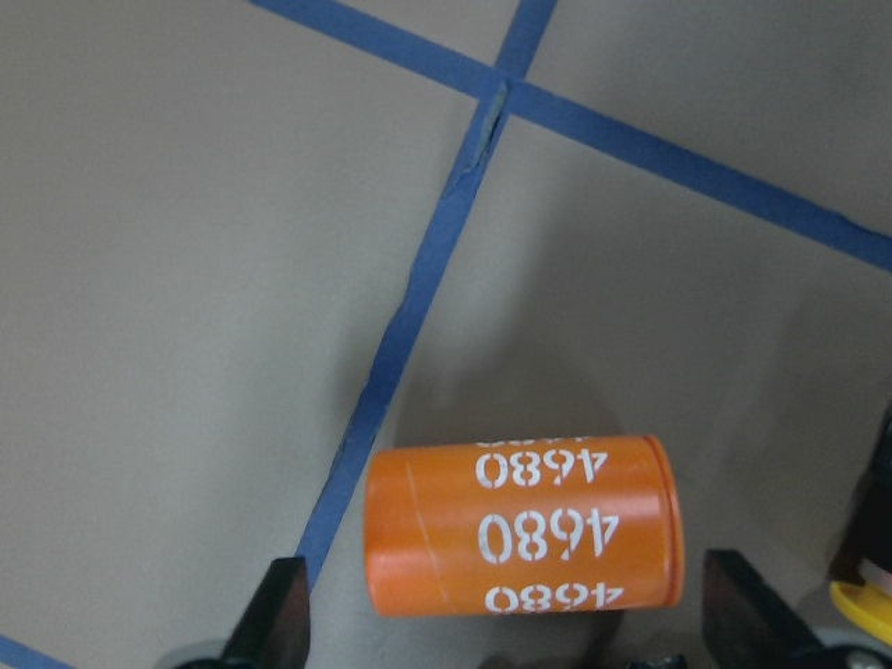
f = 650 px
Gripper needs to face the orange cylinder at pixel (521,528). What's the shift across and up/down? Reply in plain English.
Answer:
Slide 6 millimetres right and 9 millimetres up.
